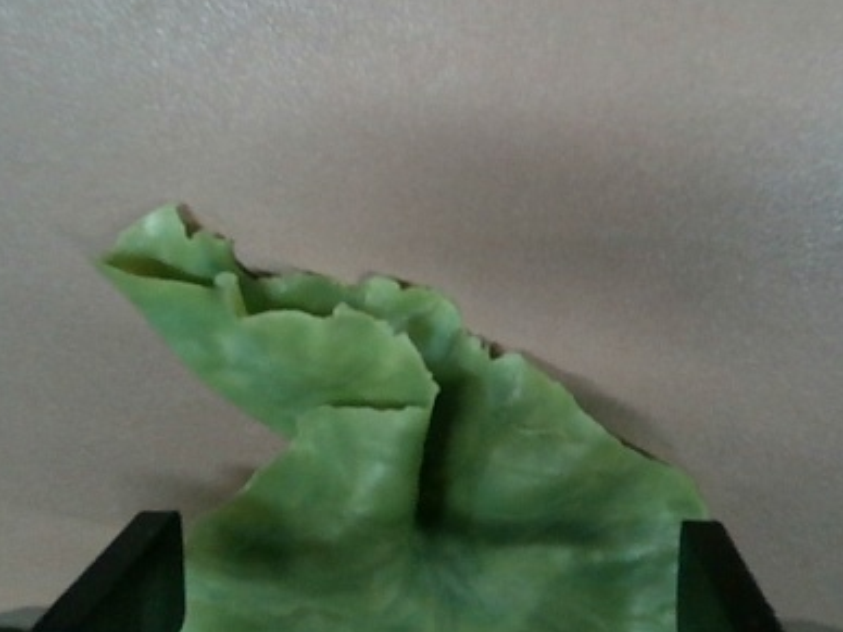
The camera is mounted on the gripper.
Q: Work out how far left or right the lettuce at (416, 580) is from the claw. Report lengths in mm.
A: left 3
